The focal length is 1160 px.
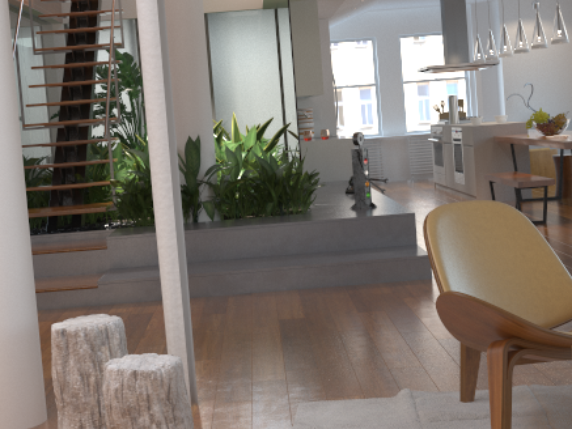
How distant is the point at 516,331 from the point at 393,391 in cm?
112

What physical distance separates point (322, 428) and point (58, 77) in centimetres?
925

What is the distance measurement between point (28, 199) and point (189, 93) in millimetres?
1955

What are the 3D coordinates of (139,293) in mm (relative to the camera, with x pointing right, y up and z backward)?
(-916, -494, -7254)

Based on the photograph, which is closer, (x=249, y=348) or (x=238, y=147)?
(x=249, y=348)

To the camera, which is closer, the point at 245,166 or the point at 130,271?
the point at 130,271

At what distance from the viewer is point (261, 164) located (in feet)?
28.1

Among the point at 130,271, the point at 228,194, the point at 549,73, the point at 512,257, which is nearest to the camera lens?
the point at 512,257

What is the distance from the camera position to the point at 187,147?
8246 millimetres

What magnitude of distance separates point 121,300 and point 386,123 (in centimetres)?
1047

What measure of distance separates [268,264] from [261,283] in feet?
0.59

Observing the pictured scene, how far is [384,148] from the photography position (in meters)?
17.3

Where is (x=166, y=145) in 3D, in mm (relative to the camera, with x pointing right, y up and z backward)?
(-451, 260, -4391)

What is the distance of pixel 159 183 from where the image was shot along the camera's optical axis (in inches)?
173

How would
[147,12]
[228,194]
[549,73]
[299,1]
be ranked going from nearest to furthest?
[147,12]
[228,194]
[299,1]
[549,73]

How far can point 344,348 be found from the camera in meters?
5.36

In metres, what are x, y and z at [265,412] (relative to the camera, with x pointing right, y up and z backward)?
(-0.08, -0.73, -4.30)

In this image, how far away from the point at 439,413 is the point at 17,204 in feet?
5.62

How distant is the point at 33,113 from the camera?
11.0 meters

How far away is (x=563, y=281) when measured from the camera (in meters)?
4.02

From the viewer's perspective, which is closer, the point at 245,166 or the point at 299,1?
the point at 245,166

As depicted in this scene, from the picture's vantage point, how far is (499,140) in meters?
12.2

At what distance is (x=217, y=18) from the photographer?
41.5 feet
